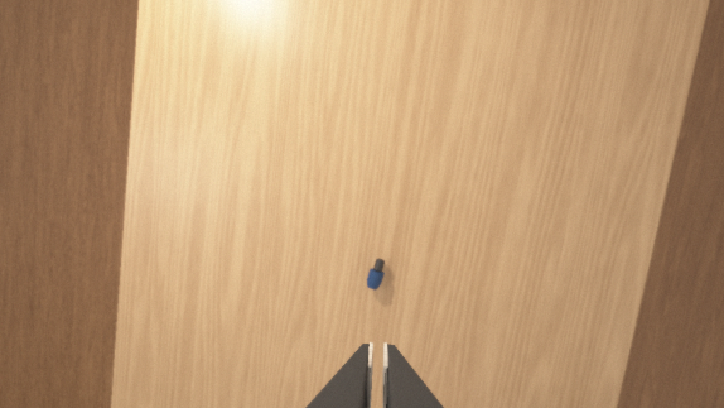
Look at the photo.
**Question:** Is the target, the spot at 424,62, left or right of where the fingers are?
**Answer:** right

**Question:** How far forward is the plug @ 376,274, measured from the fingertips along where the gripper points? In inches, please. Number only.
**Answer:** 10.5

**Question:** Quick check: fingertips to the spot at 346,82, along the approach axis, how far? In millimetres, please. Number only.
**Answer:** 284

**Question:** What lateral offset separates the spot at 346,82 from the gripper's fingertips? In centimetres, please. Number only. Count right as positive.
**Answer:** -4.0

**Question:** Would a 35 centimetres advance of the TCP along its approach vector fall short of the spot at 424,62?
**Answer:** no

